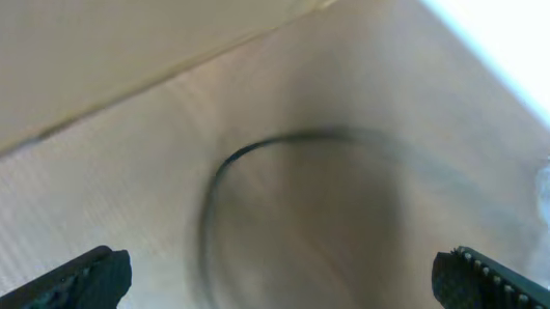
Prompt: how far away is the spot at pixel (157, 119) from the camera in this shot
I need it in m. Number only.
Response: 0.288

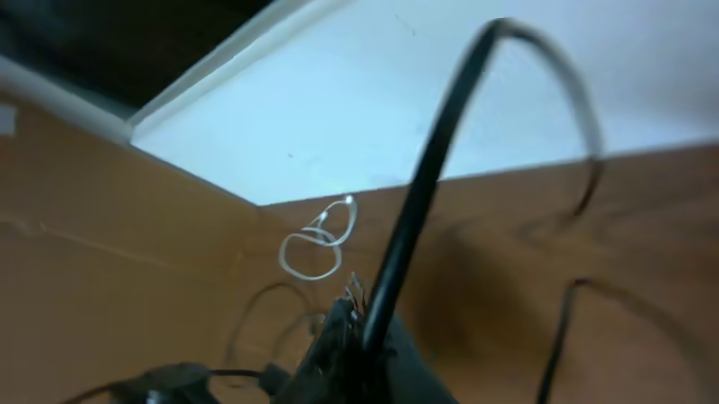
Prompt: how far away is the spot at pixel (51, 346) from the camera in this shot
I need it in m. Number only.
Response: 0.677

